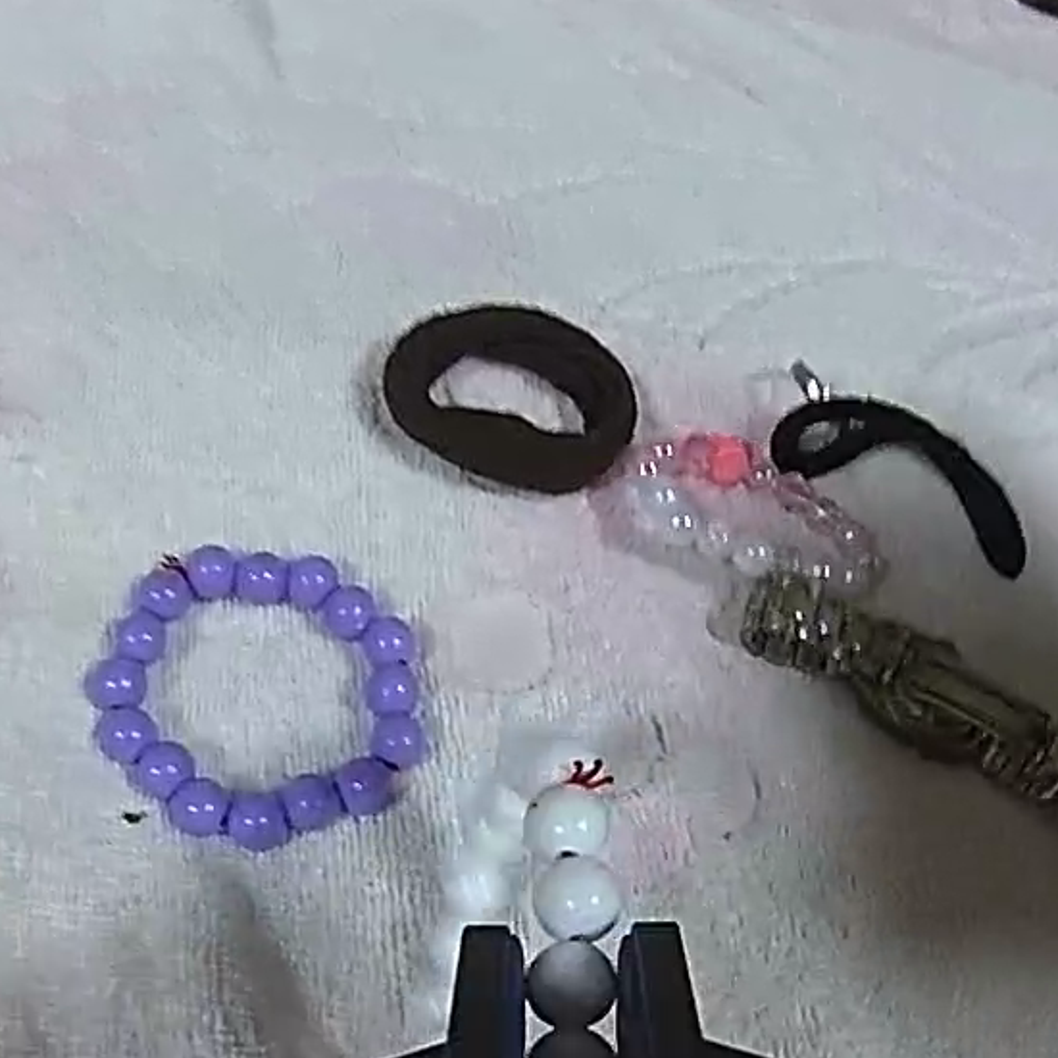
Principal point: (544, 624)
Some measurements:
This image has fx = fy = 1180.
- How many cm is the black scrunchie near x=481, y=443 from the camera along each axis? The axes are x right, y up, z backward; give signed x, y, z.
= -1.3, 4.0, -21.8
